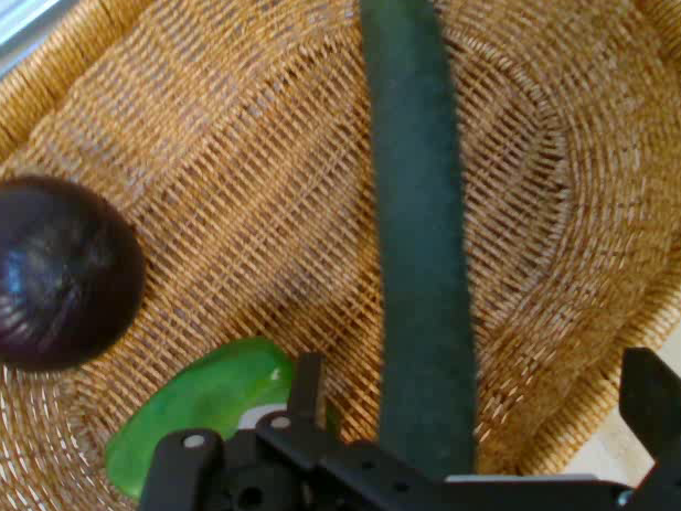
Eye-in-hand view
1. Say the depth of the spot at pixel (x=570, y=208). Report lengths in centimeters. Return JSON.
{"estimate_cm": 30}
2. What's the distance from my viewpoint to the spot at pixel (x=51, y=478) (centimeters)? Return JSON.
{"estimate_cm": 30}
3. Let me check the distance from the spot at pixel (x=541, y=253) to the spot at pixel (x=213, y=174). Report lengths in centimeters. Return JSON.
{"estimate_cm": 16}
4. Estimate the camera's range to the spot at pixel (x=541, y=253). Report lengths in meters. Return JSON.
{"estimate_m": 0.30}
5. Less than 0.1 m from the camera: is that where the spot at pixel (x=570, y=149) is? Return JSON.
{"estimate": false}
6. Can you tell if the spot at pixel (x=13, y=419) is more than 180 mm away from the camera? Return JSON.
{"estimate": true}
